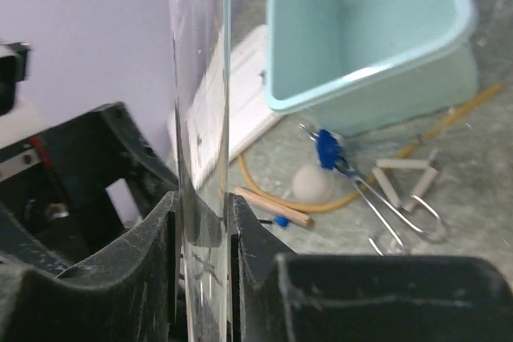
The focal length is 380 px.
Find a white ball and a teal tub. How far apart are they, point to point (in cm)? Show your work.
White ball: pixel (314, 179), depth ≈ 52.0 cm
Teal tub: pixel (373, 14), depth ≈ 55.7 cm
Difference in the image plane ≈ 26.1 cm
Depth difference = 55.7 − 52.0 = 3.7 cm
Straight-line distance = √(difference in the image plane² + depth difference²) = √(26.1² + 3.7²) = 26.4 cm
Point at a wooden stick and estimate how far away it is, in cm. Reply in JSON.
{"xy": [301, 218], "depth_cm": 50.6}
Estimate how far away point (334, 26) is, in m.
0.586
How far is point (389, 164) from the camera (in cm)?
44.2
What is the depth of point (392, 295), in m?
0.032
